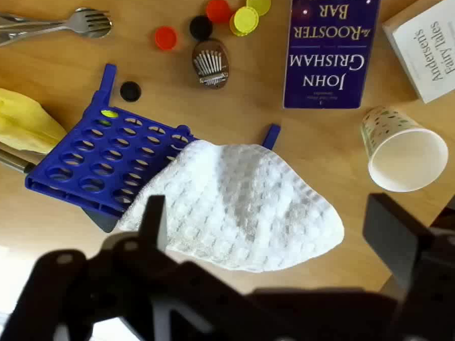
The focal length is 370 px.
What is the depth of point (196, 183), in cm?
42.1
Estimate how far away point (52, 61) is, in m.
0.56
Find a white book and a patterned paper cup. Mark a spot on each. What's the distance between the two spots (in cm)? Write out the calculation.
White book: pixel (454, 37), depth ~ 46.5 cm
Patterned paper cup: pixel (406, 154), depth ~ 49.6 cm
Gap across the image ~ 15.2 cm
Depth gap = 49.6 - 46.5 = 3.1 cm
Total distance = sqrt(gap across the image**2 + depth gap**2) = sqrt(15.2**2 + 3.1**2) = 15.5 cm
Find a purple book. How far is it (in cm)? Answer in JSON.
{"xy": [327, 43], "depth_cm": 48.7}
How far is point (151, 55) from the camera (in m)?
0.54
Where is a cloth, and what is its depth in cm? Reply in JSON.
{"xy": [246, 210], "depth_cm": 41.8}
